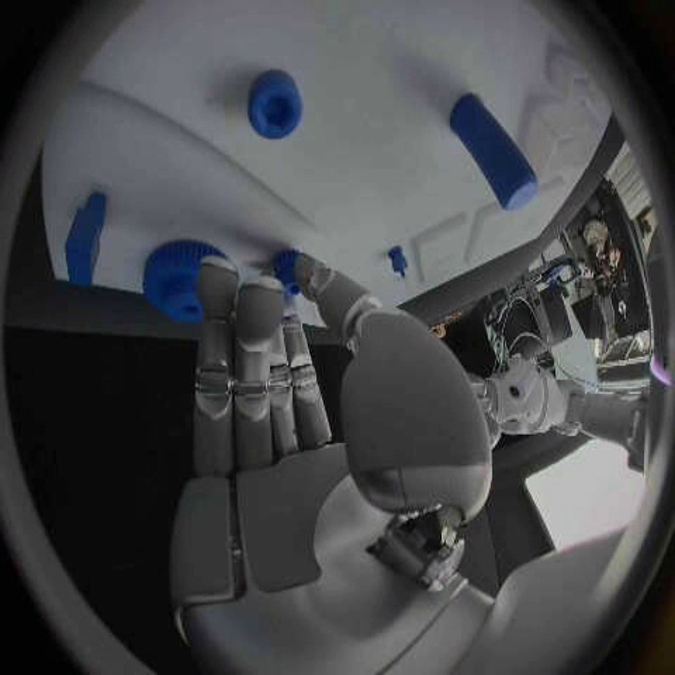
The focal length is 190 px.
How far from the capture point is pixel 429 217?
0.119 meters

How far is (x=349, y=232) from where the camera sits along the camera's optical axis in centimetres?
11.6

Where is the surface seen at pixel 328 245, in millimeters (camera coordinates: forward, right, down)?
(125, -3, -51)

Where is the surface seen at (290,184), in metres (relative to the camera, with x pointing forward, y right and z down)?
(0.069, -0.018, -0.052)

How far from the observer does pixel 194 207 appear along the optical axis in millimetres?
66

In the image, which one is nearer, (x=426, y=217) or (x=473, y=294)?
(x=426, y=217)

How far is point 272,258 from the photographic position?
11.9 centimetres

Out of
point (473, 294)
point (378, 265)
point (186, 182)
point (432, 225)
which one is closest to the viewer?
point (186, 182)

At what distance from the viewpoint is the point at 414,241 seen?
14.4 cm

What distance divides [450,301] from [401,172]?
450 mm

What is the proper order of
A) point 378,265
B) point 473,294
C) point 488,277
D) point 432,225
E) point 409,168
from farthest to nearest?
point 473,294 > point 488,277 > point 378,265 > point 432,225 > point 409,168

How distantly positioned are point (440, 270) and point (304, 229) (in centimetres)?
18.8

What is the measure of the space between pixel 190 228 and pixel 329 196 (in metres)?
0.073

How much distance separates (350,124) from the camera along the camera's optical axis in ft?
0.175

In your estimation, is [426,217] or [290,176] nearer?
[290,176]

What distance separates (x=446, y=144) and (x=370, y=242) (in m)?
0.078

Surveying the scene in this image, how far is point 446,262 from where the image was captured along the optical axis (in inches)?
7.53

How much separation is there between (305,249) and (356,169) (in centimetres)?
5.9

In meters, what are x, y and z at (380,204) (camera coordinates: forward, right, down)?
(0.098, 0.028, -0.062)

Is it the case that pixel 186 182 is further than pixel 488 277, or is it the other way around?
pixel 488 277

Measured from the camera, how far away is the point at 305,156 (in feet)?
0.198

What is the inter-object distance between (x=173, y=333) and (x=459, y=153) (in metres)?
0.274

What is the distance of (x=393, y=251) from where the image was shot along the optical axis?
147mm
